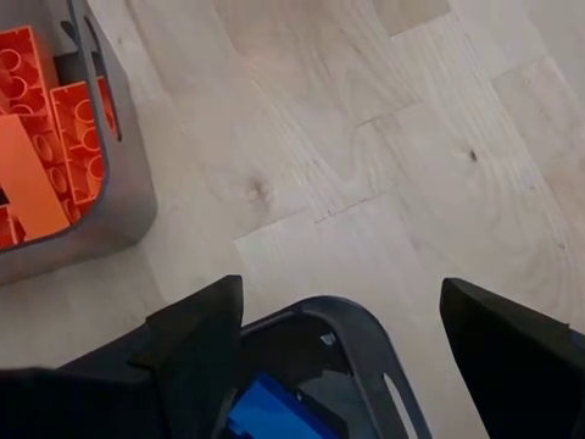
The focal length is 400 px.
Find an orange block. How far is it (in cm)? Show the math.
Location: (0, 140)
Edge pixels: (0, 187), (42, 164)
Span in pixels = sqrt((42 - 0)^2 + (187 - 164)^2) = 48 px
Real span: about 2.0 cm
Depth = focal length * real span / span in pixels = 400 * 2.0 / 48 = 16.7 cm
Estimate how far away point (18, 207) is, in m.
0.174
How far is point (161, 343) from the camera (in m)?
0.065
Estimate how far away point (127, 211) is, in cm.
17.3
